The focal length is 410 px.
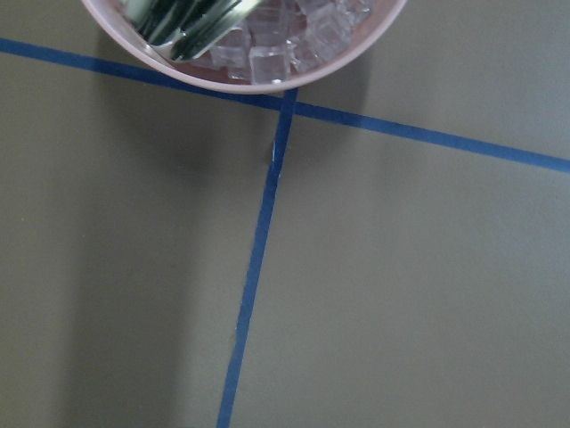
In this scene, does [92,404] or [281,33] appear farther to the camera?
[92,404]

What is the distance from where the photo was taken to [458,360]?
0.338 metres

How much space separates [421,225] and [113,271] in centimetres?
24.4

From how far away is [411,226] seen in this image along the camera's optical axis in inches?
12.93

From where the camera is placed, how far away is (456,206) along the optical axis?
330 mm

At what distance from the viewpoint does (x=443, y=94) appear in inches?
12.72

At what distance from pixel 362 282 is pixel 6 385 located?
289mm

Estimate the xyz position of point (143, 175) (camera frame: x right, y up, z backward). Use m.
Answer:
(-0.108, 0.028, -0.313)

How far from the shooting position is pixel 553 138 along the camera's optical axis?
1.087 feet

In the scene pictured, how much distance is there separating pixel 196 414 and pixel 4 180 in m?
0.232

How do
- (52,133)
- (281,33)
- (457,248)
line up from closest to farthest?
(281,33)
(52,133)
(457,248)

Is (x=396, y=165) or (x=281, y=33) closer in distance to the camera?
(x=281, y=33)

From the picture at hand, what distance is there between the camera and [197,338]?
0.324m

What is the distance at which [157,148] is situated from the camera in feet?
1.025

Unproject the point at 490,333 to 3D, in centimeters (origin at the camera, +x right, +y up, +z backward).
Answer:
(16.8, -9.9, -33.8)

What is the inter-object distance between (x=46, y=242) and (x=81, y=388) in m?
0.117

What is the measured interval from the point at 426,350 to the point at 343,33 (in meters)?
0.251

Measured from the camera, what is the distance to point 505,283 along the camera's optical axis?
0.336m

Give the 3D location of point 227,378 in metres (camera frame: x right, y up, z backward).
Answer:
(-0.047, -0.132, -0.327)

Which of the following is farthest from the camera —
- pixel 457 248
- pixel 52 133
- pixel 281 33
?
pixel 457 248

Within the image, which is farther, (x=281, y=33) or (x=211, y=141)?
(x=211, y=141)

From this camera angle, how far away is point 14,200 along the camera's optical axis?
1.013ft

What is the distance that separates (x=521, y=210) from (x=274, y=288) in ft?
0.686
